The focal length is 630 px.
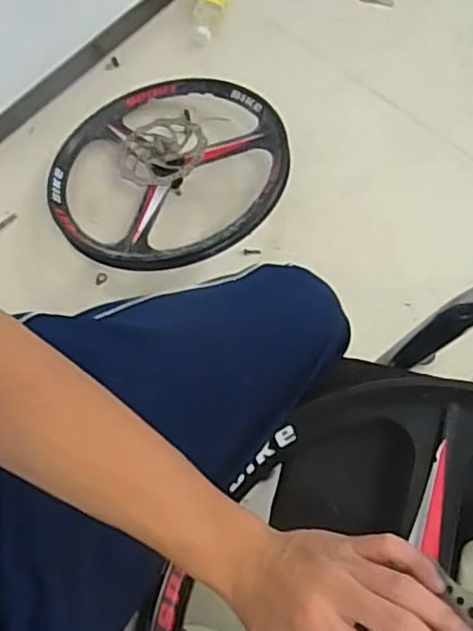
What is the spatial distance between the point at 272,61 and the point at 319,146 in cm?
21.4

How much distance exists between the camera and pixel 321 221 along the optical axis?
1.134m

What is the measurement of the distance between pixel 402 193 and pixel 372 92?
260 millimetres

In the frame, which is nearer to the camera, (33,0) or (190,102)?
(33,0)

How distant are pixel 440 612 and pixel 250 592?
11.4 cm

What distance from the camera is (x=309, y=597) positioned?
345mm

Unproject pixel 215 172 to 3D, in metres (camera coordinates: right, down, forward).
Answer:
(-0.038, -0.272, 1.225)

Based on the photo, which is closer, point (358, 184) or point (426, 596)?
point (426, 596)

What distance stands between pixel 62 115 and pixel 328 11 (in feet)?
1.927

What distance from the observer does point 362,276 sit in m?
1.097

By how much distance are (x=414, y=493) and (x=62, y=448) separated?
25.9 cm

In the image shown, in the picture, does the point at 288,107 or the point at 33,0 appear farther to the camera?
the point at 288,107

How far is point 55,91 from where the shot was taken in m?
1.281

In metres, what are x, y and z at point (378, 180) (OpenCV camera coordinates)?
(0.257, -0.242, 1.132)

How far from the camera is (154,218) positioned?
1.044 meters

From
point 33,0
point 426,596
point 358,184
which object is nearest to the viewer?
point 426,596

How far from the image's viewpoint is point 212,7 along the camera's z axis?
1.284 meters

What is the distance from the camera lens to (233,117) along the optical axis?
1.199m

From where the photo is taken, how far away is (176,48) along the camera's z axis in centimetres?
129.0

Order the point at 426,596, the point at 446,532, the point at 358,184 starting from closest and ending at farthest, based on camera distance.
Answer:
the point at 426,596 → the point at 446,532 → the point at 358,184

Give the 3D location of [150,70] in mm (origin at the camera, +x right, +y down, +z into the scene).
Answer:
(-167, -480, 1282)

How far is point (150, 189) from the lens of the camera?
1.042 meters

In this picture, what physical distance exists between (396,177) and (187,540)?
0.900 meters
